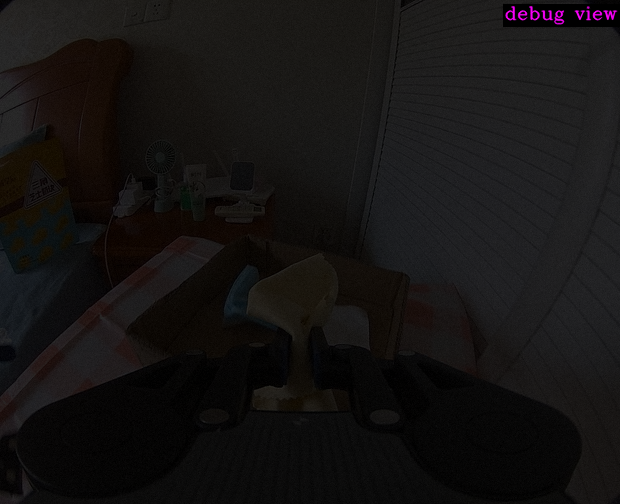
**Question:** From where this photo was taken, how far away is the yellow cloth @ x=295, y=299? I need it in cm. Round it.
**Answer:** 15 centimeters

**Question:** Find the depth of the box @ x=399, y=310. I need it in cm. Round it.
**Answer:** 33 centimeters

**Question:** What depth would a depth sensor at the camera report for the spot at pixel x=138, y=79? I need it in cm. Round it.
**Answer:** 71 centimeters

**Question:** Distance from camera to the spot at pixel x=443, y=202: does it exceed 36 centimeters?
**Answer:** yep

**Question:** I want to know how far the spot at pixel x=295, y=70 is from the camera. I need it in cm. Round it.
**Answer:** 78 centimeters

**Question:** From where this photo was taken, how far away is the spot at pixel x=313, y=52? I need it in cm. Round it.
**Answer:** 74 centimeters

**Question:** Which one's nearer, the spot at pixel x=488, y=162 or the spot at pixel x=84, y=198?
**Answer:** the spot at pixel x=488, y=162

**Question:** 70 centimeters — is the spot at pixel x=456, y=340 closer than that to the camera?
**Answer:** yep

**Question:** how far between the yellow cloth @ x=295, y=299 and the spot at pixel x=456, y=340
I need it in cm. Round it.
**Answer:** 34 centimeters

